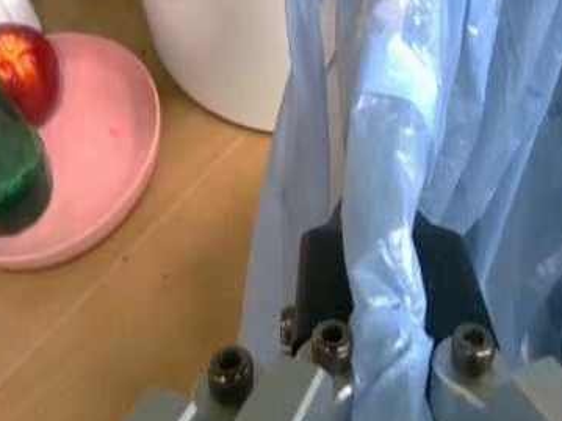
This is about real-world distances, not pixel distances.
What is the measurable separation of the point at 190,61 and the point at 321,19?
41.2 cm

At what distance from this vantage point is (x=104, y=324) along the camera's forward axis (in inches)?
17.91

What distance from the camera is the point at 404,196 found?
90 millimetres

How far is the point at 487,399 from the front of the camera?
0.271ft

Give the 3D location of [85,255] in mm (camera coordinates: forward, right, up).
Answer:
(486, -177, -31)

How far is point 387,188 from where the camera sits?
0.296 ft

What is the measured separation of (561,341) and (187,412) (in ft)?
0.819

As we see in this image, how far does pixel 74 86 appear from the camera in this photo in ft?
1.828

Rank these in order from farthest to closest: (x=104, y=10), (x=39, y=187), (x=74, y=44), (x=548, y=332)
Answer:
(x=104, y=10)
(x=74, y=44)
(x=39, y=187)
(x=548, y=332)

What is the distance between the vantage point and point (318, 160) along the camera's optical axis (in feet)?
0.461

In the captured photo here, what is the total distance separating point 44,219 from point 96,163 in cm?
6.0

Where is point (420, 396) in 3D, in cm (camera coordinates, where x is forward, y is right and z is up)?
(9.0, 2.5, -2.5)

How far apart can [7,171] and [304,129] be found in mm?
394

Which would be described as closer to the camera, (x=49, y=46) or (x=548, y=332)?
(x=548, y=332)

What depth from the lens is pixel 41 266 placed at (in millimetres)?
469

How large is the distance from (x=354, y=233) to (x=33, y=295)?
0.443 m

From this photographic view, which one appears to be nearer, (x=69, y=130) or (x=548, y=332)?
(x=548, y=332)

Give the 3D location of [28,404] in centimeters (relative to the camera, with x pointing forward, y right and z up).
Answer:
(42.6, -19.9, -11.6)

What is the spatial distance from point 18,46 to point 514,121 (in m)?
0.456

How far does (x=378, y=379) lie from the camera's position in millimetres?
89

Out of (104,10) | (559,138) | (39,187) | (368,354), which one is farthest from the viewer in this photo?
(104,10)

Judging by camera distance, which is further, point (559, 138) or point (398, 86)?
point (559, 138)

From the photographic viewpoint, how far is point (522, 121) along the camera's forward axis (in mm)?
172
